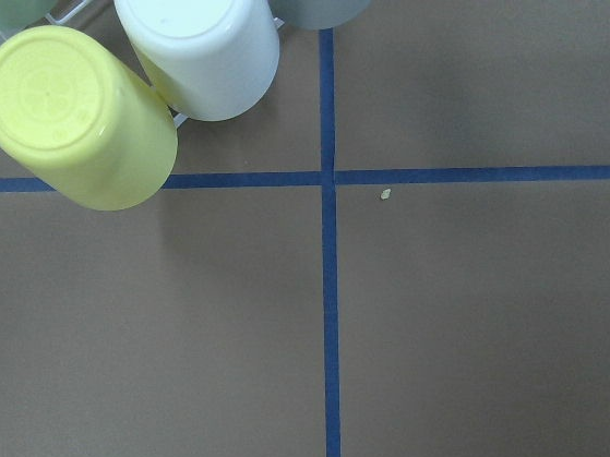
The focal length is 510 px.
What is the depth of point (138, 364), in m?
0.353
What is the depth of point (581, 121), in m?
0.345
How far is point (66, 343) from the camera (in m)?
0.355
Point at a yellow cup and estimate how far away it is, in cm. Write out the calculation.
Location: (68, 111)
Edges: (34, 174), (122, 65)
Size in the image = sqrt((122 - 34)**2 + (174 - 65)**2) = 140 px
Actual size ~ 5.7 cm
Distance from the camera = focal length * actual size / size in the image = 510 * 5.7 / 140 = 20.8 cm
